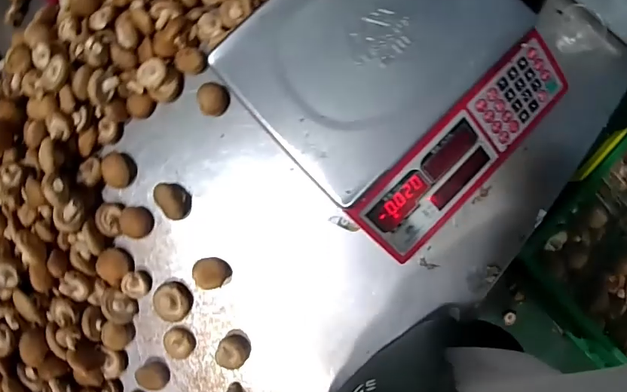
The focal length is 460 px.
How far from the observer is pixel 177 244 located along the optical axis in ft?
1.906

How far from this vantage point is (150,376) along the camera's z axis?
560 millimetres

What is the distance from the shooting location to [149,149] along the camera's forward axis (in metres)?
0.588

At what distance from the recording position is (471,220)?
21.16 inches

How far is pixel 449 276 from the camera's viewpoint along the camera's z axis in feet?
1.765

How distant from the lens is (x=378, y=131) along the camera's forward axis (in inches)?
17.66

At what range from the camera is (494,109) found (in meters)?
0.476
